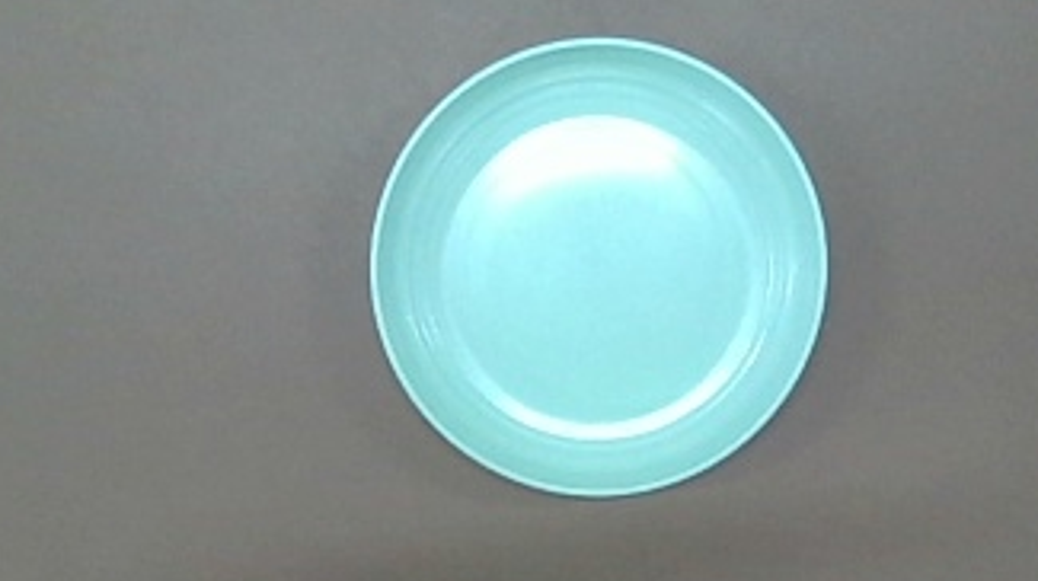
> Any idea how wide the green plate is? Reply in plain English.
About 19.7 cm.
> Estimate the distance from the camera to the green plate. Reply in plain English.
That's 55.6 cm.
